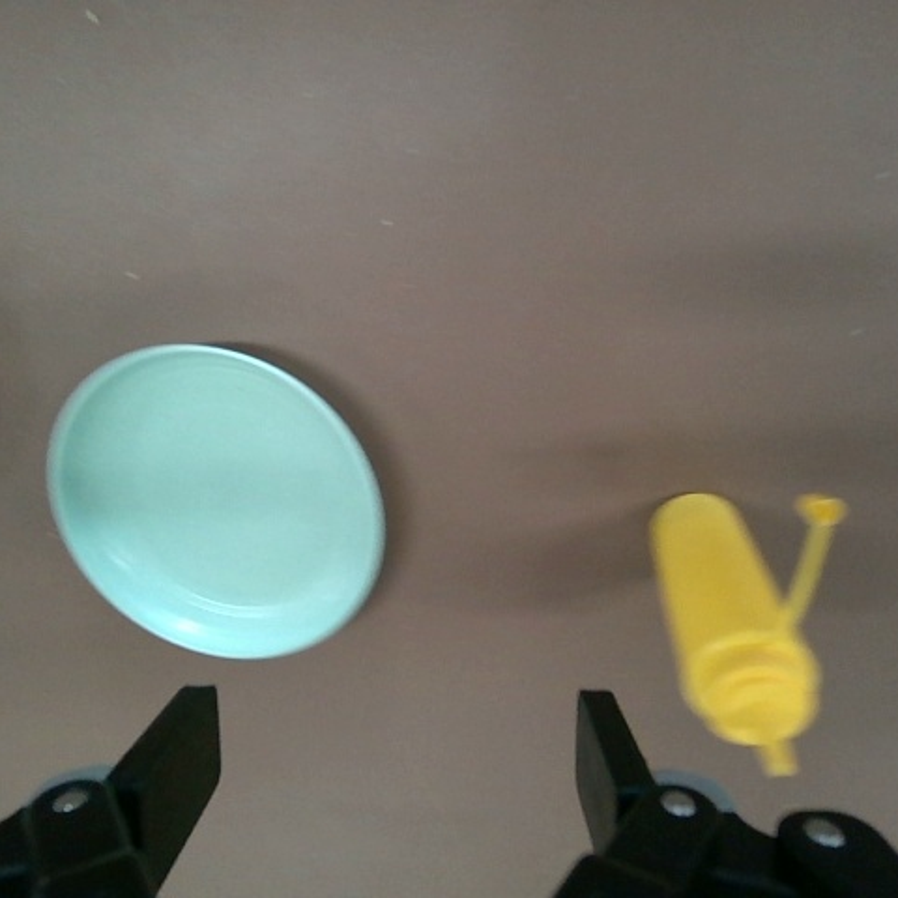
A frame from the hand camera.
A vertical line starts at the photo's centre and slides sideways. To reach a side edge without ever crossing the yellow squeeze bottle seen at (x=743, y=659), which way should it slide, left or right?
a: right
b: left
b
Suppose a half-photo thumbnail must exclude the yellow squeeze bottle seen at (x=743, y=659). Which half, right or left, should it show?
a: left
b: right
a
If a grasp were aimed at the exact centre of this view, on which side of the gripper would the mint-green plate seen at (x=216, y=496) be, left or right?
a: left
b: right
a
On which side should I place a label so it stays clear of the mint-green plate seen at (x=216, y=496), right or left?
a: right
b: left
a
